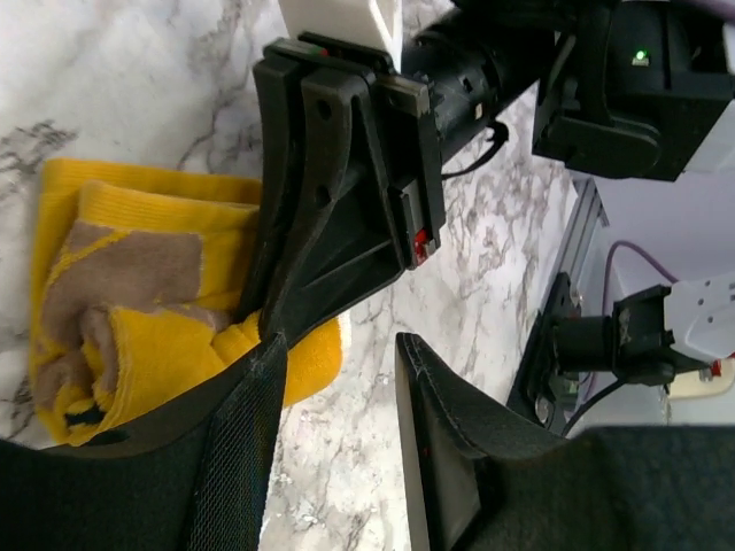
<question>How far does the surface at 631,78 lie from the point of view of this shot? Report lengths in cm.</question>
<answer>About 21.5 centimeters.</answer>
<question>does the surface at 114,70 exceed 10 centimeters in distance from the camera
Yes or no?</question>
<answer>Yes.</answer>
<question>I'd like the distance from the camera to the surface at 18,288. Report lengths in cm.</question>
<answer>About 18.6 centimeters.</answer>
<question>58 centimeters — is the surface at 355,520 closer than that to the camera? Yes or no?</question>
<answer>Yes.</answer>
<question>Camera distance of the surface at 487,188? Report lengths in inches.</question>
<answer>About 19.7 inches.</answer>
